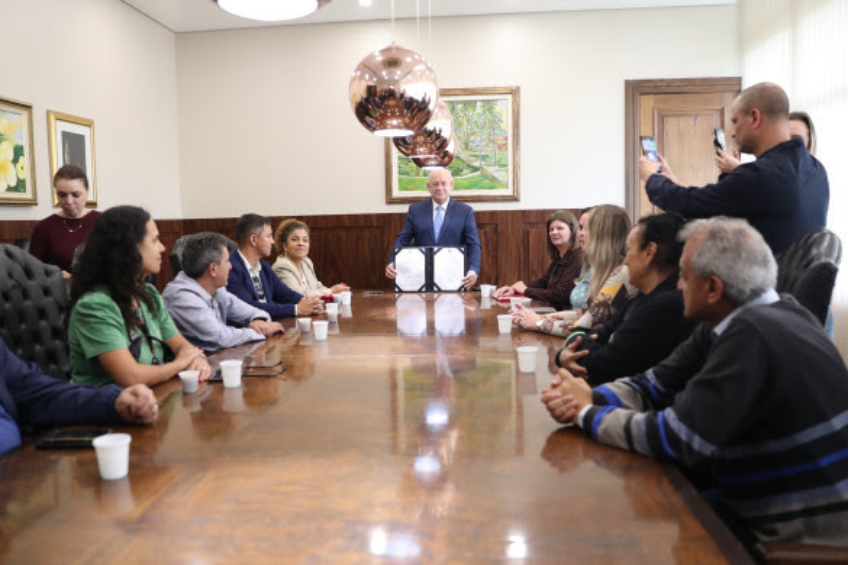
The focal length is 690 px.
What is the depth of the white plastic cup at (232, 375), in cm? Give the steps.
Edge pixels: (231, 359), (231, 388)
Physical size across the view ~ 9.2 cm
Apparent size = 388 - 359 = 29 px
Depth = focal length * physical size / apparent size = 690 * 9.2 / 29 = 218.9 cm
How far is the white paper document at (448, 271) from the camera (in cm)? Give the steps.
Edge pixels: (448, 246), (448, 291)
Physical size across the view ~ 34.1 cm
Apparent size = 291 - 246 = 45 px
Depth = focal length * physical size / apparent size = 690 * 34.1 / 45 = 522.9 cm
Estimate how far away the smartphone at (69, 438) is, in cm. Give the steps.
Edge pixels: (35, 447), (112, 431)
Physical size across the view ~ 18.3 cm
Apparent size = sqrt((112 - 35)**2 + (447 - 431)**2) = 79 px
Depth = focal length * physical size / apparent size = 690 * 18.3 / 79 = 159.8 cm
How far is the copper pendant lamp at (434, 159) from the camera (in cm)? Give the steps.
Edge pixels: (412, 162), (456, 140)
Physical size across the view ~ 31.8 cm
Apparent size = sqrt((456 - 412)**2 + (162 - 140)**2) = 49 px
Depth = focal length * physical size / apparent size = 690 * 31.8 / 49 = 447.8 cm
